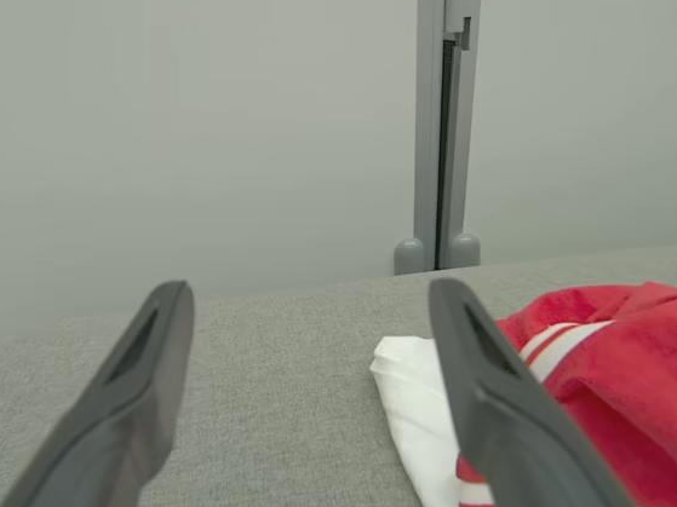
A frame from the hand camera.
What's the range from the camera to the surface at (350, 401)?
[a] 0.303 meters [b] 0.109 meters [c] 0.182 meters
a

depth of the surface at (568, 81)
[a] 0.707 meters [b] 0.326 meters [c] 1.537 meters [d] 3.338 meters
a

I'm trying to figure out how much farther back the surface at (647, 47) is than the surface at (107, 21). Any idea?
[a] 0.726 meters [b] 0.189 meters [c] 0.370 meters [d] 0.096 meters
d

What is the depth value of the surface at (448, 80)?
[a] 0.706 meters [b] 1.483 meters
a

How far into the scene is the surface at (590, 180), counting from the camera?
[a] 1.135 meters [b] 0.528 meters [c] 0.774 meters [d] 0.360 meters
c

